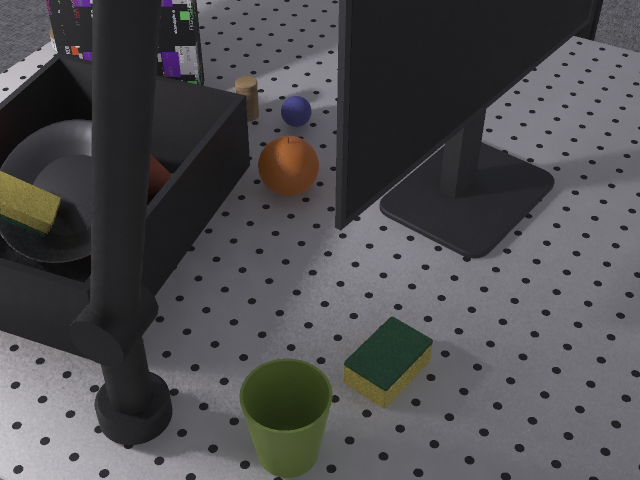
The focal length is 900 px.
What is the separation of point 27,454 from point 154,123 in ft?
1.781

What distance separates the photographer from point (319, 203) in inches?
48.82

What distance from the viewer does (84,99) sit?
132.8 centimetres

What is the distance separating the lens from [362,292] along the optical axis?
3.655 ft

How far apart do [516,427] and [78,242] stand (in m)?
0.571

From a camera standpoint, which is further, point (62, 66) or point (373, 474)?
point (62, 66)

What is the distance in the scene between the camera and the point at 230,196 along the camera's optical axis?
125.1 centimetres

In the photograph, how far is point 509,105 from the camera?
141.8 cm

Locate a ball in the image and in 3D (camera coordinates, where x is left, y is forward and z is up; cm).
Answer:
(296, 111), at (3.5, 134.0, 19.2)

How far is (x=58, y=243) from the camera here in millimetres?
1124

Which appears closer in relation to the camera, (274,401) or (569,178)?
(274,401)

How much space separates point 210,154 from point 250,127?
0.734ft

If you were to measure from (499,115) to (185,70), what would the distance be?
49.3 cm

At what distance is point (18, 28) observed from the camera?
3.380 metres

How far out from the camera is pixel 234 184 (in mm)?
1264

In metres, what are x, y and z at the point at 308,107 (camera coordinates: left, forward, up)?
(0.017, 1.350, 0.199)

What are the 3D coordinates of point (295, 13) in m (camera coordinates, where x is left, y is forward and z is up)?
(0.045, 1.635, 0.413)

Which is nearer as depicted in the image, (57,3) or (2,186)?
(2,186)

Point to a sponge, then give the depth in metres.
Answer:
[387,361], 0.984 metres
